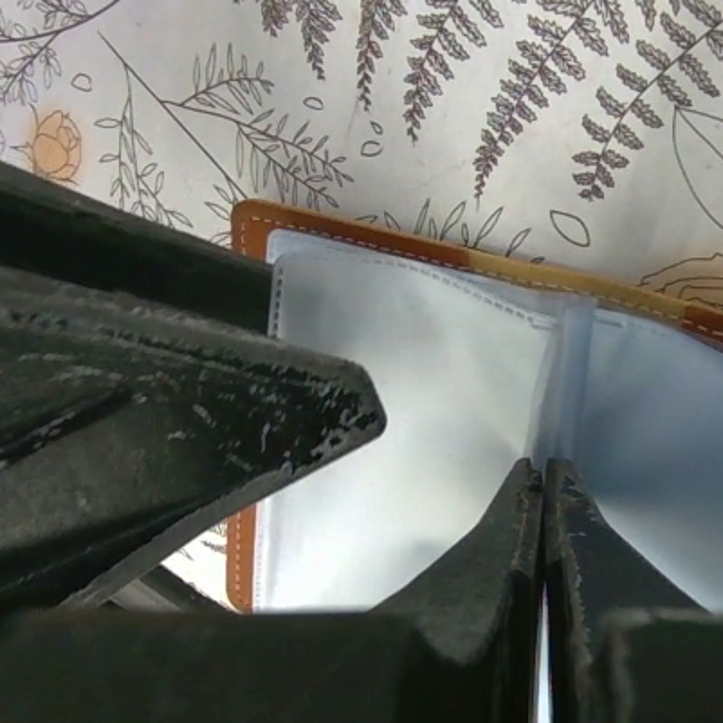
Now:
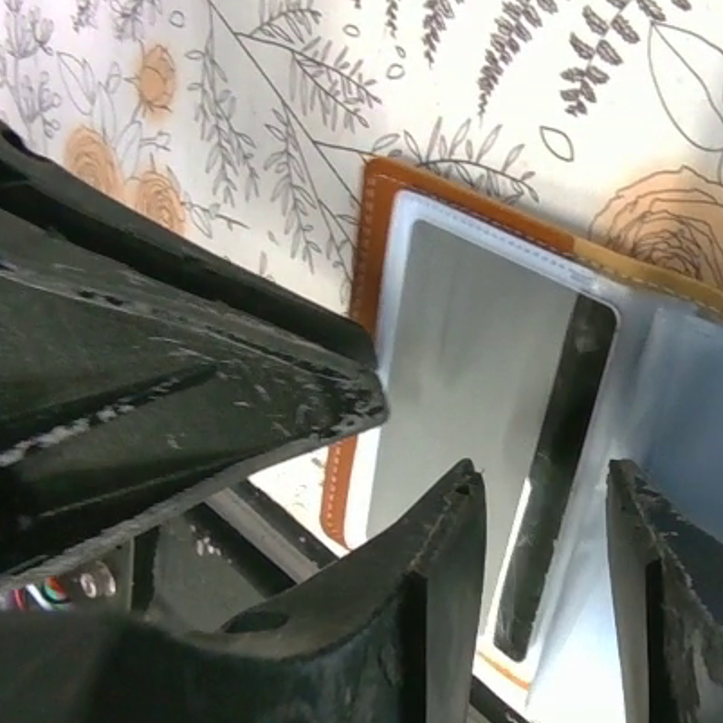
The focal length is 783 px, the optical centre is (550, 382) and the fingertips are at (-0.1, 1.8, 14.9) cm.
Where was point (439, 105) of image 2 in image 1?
[426, 186]
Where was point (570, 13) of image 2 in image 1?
[581, 94]
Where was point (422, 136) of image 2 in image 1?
[407, 217]
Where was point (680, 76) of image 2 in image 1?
[710, 163]
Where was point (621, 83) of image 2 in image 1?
[642, 168]
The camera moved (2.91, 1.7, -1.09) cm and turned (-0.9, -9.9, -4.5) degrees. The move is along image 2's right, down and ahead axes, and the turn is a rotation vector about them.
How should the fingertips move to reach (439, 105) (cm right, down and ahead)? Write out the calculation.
Match in image 1: (426, 186)
Lens distortion: small
Corrected for the turn = (426, 186) rotated by (0.9, 9.9, 4.5) degrees = (578, 171)
Parallax in x = 578 - 439 = 139 px
Pixels from centre = 578 - 550 = 28 px
Depth = (focal length · move right - pixels from centre · move ahead) / parallax = (783 · 2.91 - 28 · (-1.09)) / 139 = (2278.53 - (-30.52)) / 139 = 2309.05 / 139 = 16.6 cm
Right of the camera = (x - centre x) · depth / focal length = (439 - 550) · 16.6 / 783 = -2.4 cm
Down from the camera = (y - centre y) · depth / focal length = (105 - 382) · 16.6 / 783 = -5.9 cm
From the fingertips = (right, down, depth) - fingertips = (-2.4, -5.9, 16.6) - (-0.1, 1.8, 14.9) = (-2.3, -7.7, 1.7) cm
Between the fingers? no
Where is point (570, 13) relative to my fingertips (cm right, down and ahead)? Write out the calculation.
Match in image 1: (581, 94)
Lens distortion: small
Corrected for the turn = (581, 94) rotated by (0.9, 9.9, 4.5) degrees = (743, 81)
Parallax in x = 743 - 570 = 173 px
Pixels from centre = 743 - 550 = 193 px
Depth = (focal length · move right - pixels from centre · move ahead) / parallax = (783 · 2.91 - 193 · (-1.09)) / 173 = (2278.53 - (-210.37)) / 173 = 2488.9 / 173 = 14.4 cm
Right of the camera = (x - centre x) · depth / focal length = (570 - 550) · 14.4 / 783 = 0.4 cm
Down from the camera = (y - centre y) · depth / focal length = (13 - 382) · 14.4 / 783 = -6.8 cm
From the fingertips = (right, down, depth) - fingertips = (0.4, -6.8, 14.4) - (-0.1, 1.8, 14.9) = (0.5, -8.6, -0.5) cm
Between the fingers? no
